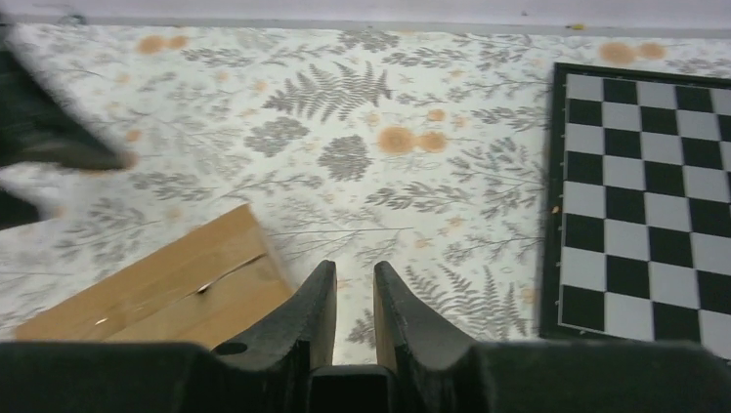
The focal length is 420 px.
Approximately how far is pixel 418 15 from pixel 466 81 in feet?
0.445

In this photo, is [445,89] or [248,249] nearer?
[248,249]

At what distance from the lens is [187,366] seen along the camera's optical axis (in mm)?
32

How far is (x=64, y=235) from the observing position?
449 millimetres

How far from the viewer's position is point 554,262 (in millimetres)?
376

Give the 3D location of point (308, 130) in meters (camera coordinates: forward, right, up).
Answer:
(0.494, -0.067, 0.088)

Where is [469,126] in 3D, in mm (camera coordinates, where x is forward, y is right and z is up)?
(479, 117, 90)

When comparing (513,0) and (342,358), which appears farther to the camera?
(513,0)

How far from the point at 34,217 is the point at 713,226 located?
55.2 cm

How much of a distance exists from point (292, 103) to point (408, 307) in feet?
1.488

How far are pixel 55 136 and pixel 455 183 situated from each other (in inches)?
13.51

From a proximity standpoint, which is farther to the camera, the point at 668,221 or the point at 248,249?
the point at 668,221

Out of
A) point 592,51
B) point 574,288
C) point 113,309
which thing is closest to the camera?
point 113,309

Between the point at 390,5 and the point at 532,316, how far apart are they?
43.2 cm

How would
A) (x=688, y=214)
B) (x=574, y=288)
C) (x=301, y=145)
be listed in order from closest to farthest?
(x=574, y=288)
(x=688, y=214)
(x=301, y=145)

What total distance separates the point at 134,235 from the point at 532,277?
1.328ft

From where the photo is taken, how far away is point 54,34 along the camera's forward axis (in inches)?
24.47

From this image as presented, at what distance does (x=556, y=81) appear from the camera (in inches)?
18.80

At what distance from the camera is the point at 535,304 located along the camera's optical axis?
0.377 m

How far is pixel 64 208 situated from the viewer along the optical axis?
0.467 meters

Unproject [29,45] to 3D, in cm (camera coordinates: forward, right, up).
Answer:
(61.5, -49.6, 23.8)

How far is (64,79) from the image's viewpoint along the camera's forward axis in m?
0.572

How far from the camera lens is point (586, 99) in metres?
0.459
